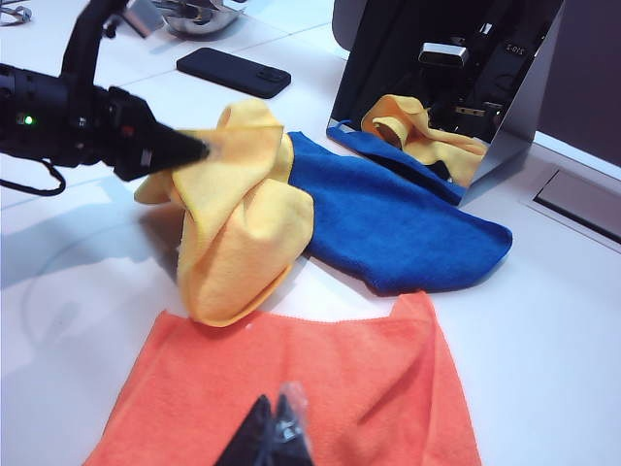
Advance the TCP 3 in along its approach direction: would it remain short of the orange cloth @ x=262, y=364? Reply YES or NO.

YES

What is the fingertip distance to the rag @ x=244, y=215, in inches? Just the number.

10.0

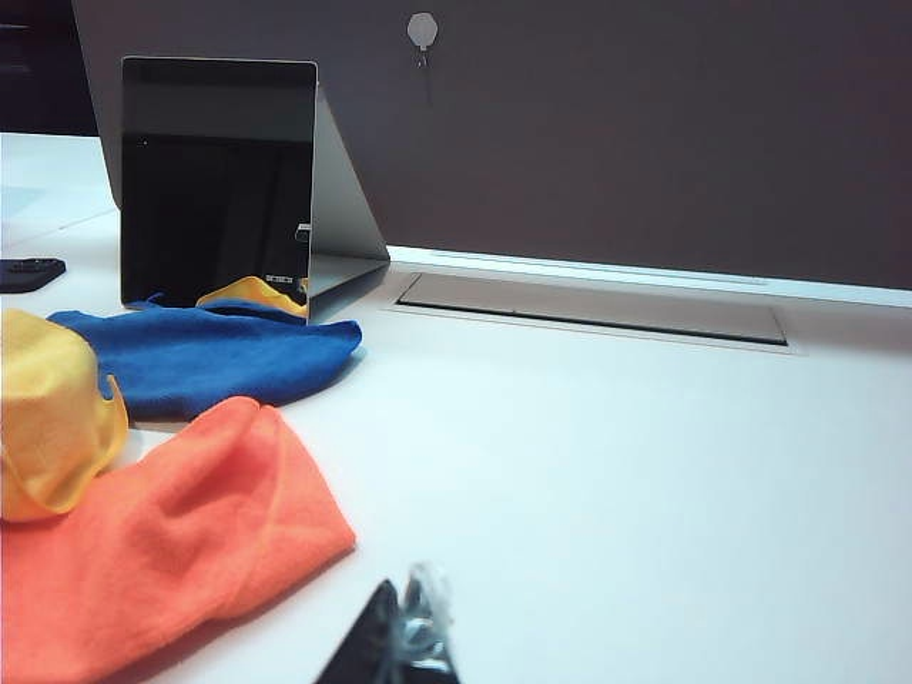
Advance the TCP 10 in along its approach direction: would it remain short of the rag? Reply YES or NO.

NO

What is the fingertip distance to the orange cloth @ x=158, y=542, in inches? Just the number.

9.7

